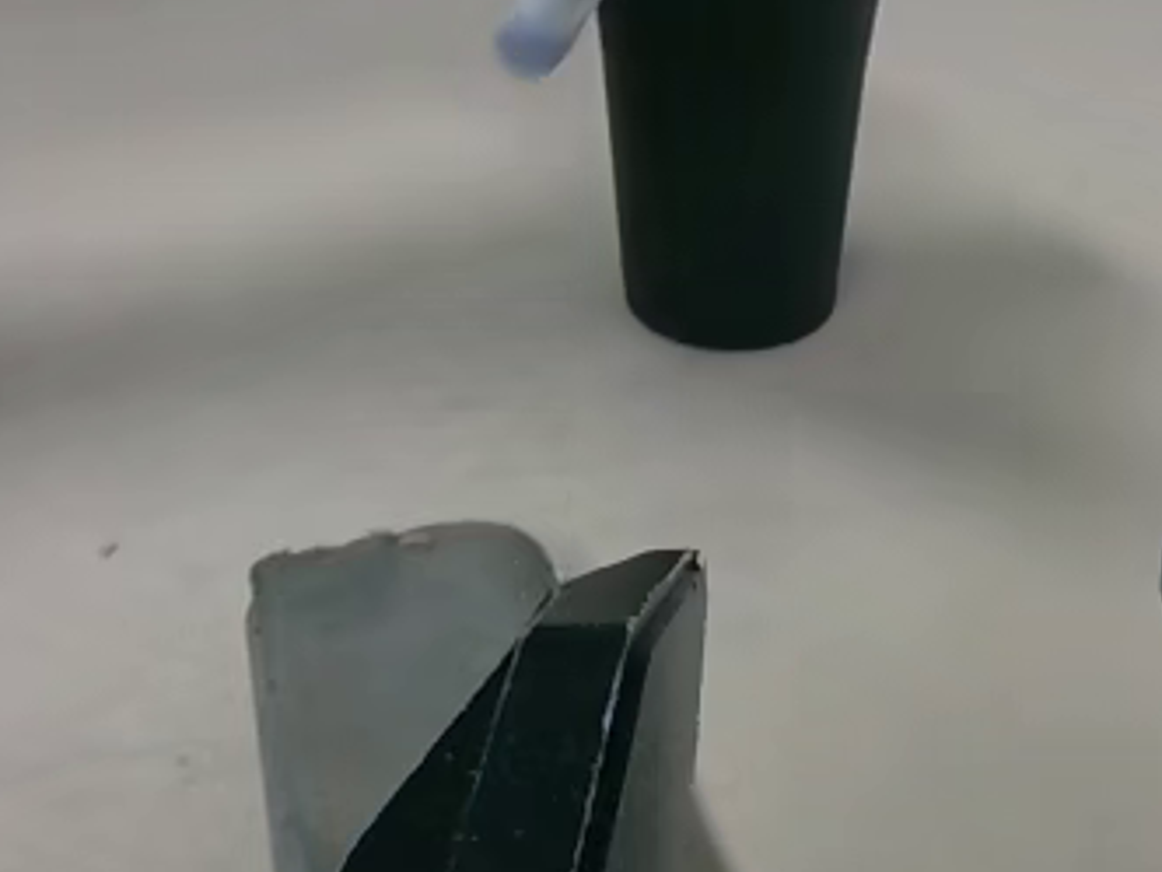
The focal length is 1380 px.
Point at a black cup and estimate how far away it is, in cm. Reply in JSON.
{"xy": [750, 274], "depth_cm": 34.2}
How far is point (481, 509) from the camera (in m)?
0.293
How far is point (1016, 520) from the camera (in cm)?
30.3
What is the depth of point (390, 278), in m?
0.370
